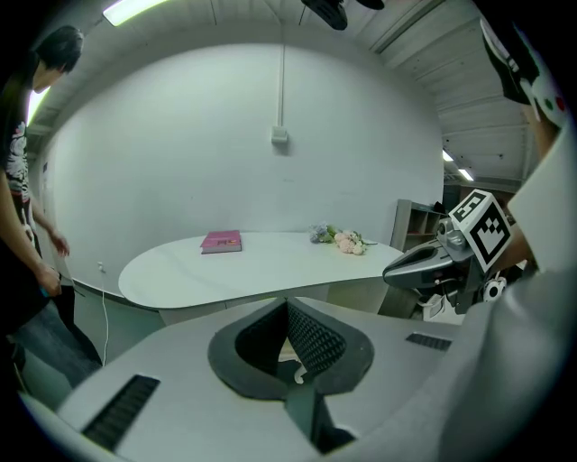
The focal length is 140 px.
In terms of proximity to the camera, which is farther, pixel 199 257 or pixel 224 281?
pixel 199 257

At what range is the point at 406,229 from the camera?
2.812 feet

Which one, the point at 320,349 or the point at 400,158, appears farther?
the point at 400,158

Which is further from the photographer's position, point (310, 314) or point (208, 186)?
point (208, 186)

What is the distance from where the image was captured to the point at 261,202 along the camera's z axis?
0.77 meters

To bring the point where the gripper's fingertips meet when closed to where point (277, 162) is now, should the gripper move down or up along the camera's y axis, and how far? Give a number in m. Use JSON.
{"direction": "up", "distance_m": 0.450}

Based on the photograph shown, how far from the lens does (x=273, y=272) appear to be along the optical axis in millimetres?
391

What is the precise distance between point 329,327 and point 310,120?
3.221ft

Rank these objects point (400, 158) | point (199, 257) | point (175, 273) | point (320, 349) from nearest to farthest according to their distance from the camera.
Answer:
point (320, 349) → point (175, 273) → point (199, 257) → point (400, 158)

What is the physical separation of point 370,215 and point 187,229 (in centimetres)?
126.1

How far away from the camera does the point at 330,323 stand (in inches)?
2.61

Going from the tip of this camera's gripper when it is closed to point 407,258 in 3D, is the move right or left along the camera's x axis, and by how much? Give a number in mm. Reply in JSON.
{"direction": "right", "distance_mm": 170}

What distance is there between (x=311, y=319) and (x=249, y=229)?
764mm

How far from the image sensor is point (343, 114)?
71.3 cm

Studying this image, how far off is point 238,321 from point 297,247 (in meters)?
0.53

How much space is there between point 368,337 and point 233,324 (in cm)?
7.1

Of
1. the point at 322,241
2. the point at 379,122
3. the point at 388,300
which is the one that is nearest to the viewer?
the point at 322,241

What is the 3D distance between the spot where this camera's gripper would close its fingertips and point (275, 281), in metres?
0.26

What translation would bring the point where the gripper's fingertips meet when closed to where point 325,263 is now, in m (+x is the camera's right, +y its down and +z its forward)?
(0.123, 0.057, 0.348)

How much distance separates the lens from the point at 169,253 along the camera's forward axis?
0.46 m

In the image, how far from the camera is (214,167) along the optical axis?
0.67 meters

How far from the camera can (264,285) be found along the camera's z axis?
12.96 inches

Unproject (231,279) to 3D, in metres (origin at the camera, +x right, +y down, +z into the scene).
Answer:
(-0.154, 0.131, 0.347)

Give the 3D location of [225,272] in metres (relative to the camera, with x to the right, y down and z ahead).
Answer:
(-0.184, 0.121, 0.378)

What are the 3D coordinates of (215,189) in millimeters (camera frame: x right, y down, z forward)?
(-413, -243, 704)

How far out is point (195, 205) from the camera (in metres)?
0.70

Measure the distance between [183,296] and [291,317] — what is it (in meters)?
0.30
